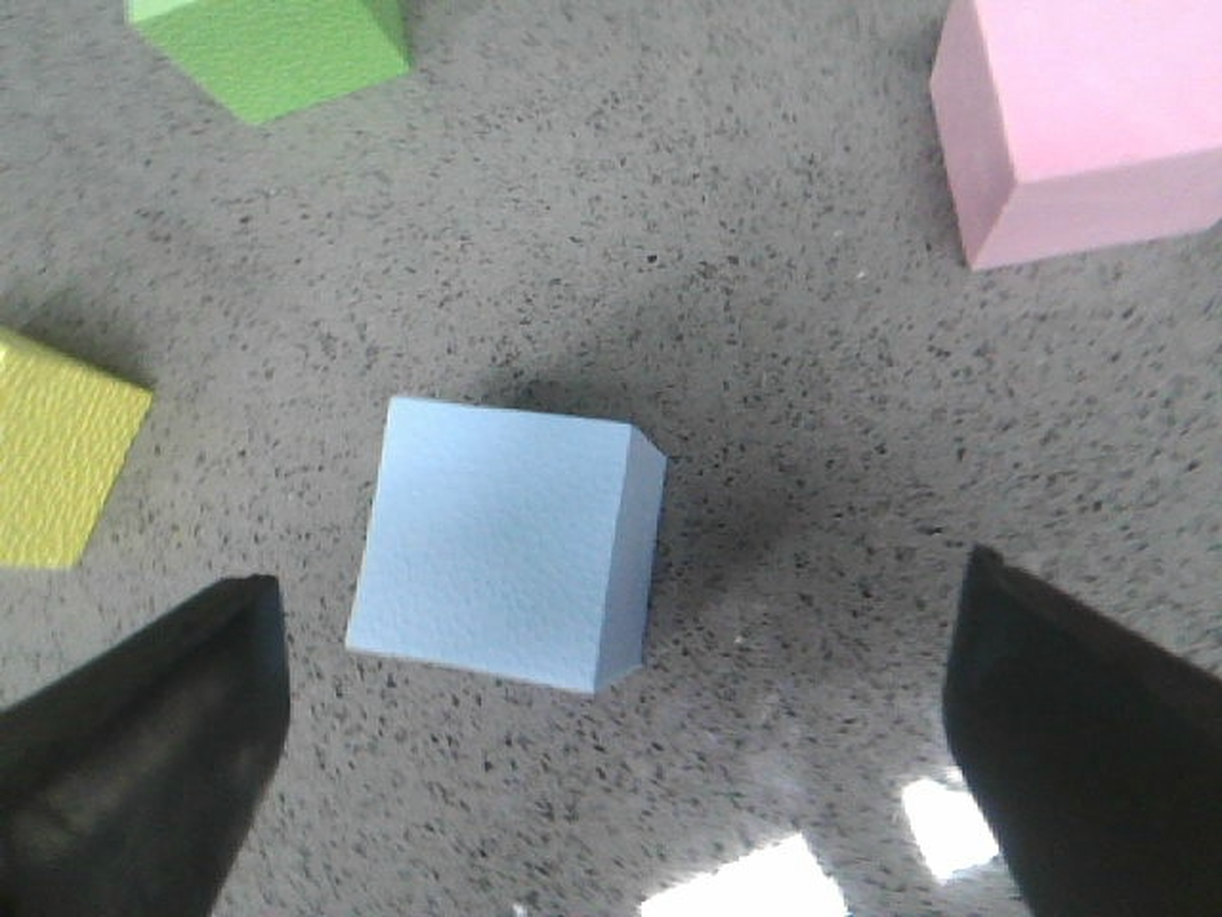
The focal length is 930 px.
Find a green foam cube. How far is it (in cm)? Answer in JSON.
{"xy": [273, 58], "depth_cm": 29.1}
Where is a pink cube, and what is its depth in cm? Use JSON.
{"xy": [1075, 106], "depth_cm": 20.7}
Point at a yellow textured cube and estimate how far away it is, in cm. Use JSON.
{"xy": [69, 419], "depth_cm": 27.8}
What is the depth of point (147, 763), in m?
0.073
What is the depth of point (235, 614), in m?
0.087
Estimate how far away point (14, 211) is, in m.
0.333
